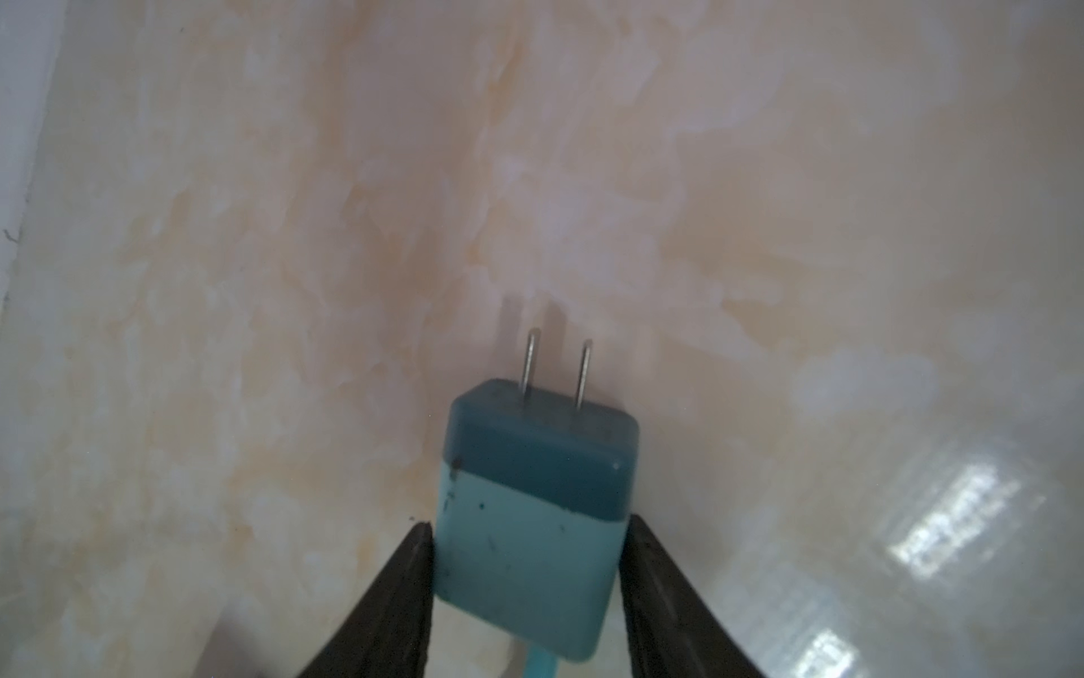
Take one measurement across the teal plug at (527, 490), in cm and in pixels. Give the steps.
Real size: about 4.0 cm
Edge pixels: (441, 476), (629, 507)
Size in the image = sqrt((629 - 441)^2 + (507 - 476)^2) = 191 px
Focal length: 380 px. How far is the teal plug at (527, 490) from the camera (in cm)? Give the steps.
Distance from the camera = focal length * real size / size in the image = 380 * 4.0 / 191 = 8.0 cm
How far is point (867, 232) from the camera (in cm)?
8.0
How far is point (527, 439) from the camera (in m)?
0.079
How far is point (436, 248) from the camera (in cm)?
11.2
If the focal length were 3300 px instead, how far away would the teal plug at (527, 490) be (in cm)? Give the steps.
Distance from the camera = focal length * real size / size in the image = 3300 * 4.0 / 191 = 69.1 cm
